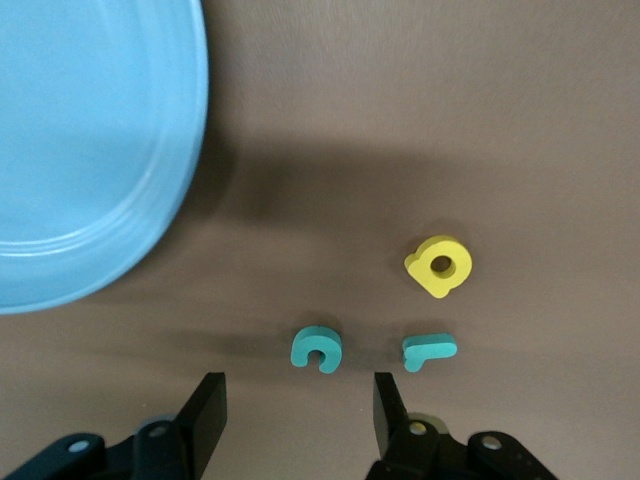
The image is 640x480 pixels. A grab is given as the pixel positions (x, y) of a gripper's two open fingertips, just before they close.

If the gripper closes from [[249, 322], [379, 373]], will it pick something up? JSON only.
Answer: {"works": true}

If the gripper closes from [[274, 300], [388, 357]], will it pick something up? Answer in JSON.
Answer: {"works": false, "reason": "slips"}

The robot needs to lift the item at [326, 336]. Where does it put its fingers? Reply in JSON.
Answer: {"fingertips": [[269, 344], [363, 347]]}

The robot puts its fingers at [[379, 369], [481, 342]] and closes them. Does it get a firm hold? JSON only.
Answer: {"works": true}

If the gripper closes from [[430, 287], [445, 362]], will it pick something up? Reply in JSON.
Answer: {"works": false, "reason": "blocked"}

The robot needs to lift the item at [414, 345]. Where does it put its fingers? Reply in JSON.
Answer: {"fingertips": [[373, 356], [481, 339]]}

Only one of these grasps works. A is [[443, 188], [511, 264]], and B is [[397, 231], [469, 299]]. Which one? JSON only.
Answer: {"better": "B", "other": "misses"}

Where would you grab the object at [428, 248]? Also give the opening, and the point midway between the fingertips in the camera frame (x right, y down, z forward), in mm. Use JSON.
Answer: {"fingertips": [[405, 228], [472, 293]], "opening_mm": 47, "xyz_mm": [52, 8, 173]}

